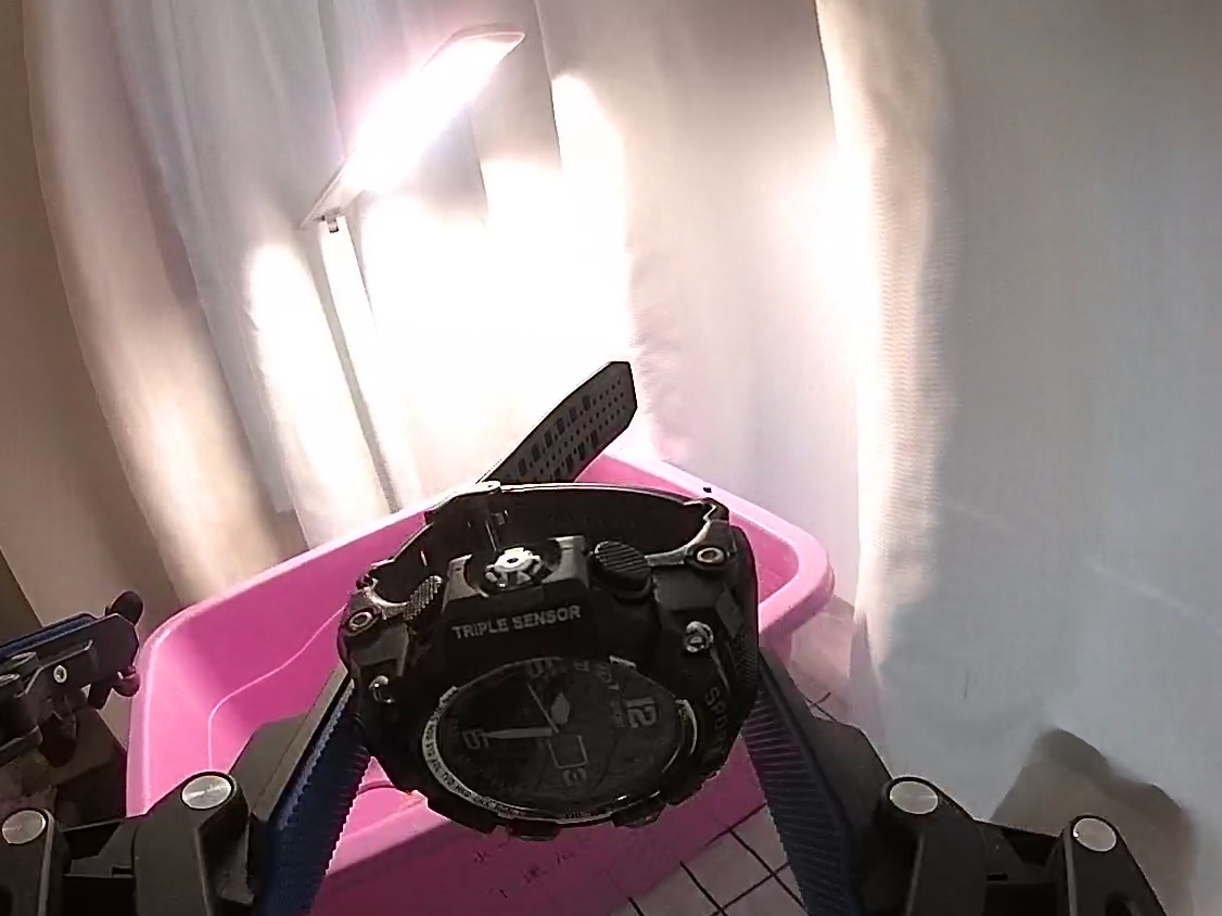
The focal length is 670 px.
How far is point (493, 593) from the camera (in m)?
0.09
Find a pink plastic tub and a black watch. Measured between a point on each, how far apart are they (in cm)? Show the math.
Pink plastic tub: pixel (425, 904), depth ≈ 25.6 cm
Black watch: pixel (552, 659), depth ≈ 9.3 cm
Offset in the image plane ≈ 16.7 cm
Depth offset = 25.6 - 9.3 = 16.3 cm
Total distance = √(offset in the image plane² + depth offset²) = √(16.7² + 16.3²) = 23.3 cm
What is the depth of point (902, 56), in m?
0.16
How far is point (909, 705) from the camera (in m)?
0.27
